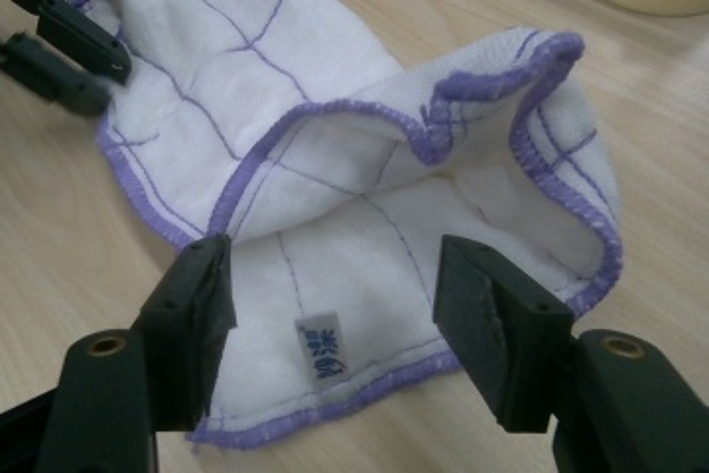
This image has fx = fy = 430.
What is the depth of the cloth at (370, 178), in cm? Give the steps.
True size ≈ 14.7 cm
Edge pixels: (154, 228), (594, 127)
Size in the image = √((594 − 154)² + (228 − 127)²) = 451 px
Depth = focal length × true size ÷ size in the image = 430 × 14.7 ÷ 451 = 14.0 cm
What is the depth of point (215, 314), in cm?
8.4
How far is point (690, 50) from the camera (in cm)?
17.4
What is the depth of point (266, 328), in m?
0.149
